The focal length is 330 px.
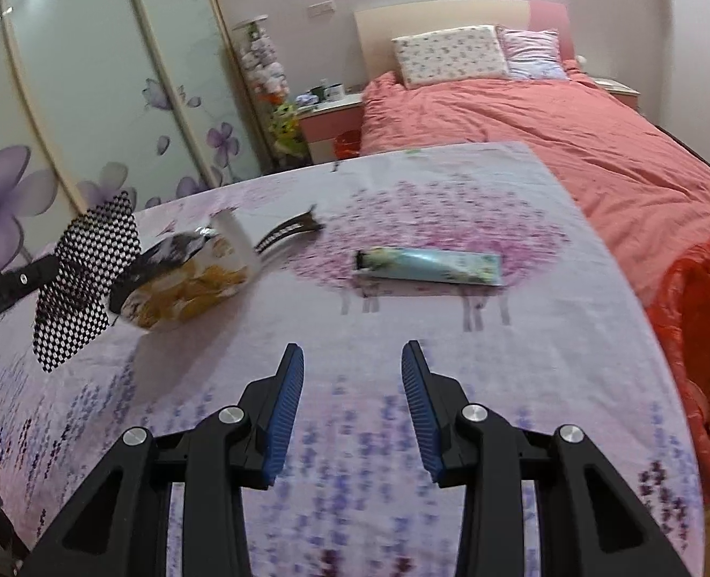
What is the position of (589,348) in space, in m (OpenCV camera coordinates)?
(0.151, 0.041, 0.173)

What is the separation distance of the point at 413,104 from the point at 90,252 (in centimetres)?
151.1

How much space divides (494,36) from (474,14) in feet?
0.64

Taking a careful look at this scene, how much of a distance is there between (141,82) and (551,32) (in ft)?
7.68

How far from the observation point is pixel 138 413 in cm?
21.1

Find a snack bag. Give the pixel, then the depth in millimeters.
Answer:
(184, 285), 230 millimeters

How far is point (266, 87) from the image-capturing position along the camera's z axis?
1.75 meters

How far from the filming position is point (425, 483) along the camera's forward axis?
0.15 metres

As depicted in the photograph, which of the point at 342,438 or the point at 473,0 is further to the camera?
the point at 473,0

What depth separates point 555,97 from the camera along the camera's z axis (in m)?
1.20

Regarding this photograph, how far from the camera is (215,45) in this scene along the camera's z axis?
59.18 inches

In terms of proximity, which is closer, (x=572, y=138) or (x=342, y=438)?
(x=342, y=438)

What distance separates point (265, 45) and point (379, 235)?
198.2 cm

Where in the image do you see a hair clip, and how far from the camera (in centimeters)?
(286, 230), 30.9 centimeters

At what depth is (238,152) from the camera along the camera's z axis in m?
1.86

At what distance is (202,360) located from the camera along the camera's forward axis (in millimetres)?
240

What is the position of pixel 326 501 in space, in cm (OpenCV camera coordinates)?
(-1.6, 11.8, 15.5)

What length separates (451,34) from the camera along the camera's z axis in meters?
1.44

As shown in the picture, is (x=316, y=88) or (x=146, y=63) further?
(x=316, y=88)

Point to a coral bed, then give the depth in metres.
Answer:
(543, 135), 0.945 metres
